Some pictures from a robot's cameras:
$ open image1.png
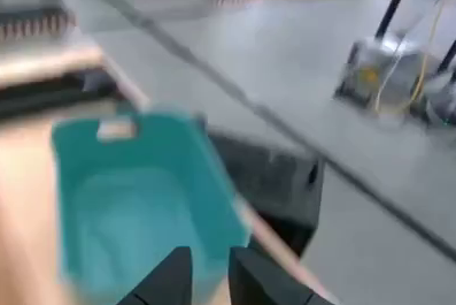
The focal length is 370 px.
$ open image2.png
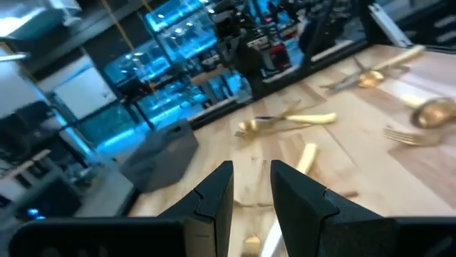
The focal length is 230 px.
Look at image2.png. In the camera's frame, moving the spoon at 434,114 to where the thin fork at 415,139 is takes 0.030 metres to the left, 0.034 metres down and 0.005 metres back.
